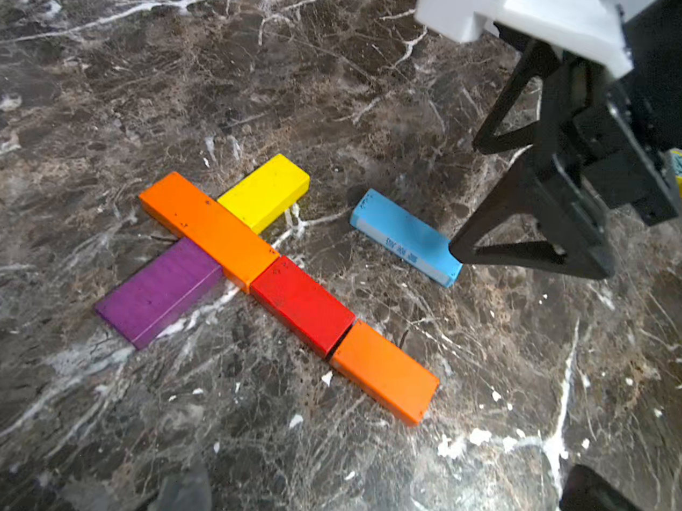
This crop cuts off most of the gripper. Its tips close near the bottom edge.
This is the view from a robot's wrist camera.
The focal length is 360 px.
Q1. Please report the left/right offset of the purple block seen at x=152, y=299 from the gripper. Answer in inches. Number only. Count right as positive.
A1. -4.8

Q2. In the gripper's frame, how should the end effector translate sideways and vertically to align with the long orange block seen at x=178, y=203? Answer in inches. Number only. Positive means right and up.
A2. -4.9, 1.0

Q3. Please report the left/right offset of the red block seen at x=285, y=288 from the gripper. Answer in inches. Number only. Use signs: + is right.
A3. -2.2

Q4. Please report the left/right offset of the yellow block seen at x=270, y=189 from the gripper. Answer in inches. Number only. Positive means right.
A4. -2.9

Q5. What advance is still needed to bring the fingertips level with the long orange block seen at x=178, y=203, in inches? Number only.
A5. 6.3

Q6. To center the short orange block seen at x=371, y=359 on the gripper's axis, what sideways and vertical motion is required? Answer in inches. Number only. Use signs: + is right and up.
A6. -0.2, -1.9

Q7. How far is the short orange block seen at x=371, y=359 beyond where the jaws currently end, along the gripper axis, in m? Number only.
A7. 0.107

